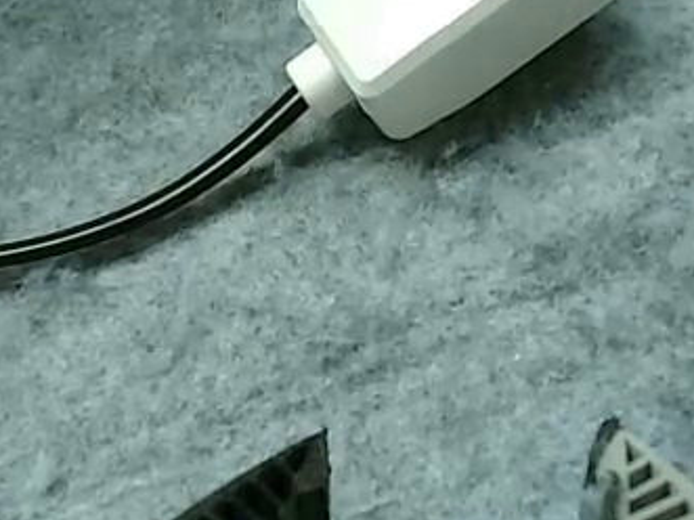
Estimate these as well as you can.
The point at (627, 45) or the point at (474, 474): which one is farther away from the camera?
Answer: point at (627, 45)
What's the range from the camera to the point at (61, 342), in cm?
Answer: 16.0
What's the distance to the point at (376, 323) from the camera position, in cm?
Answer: 14.9
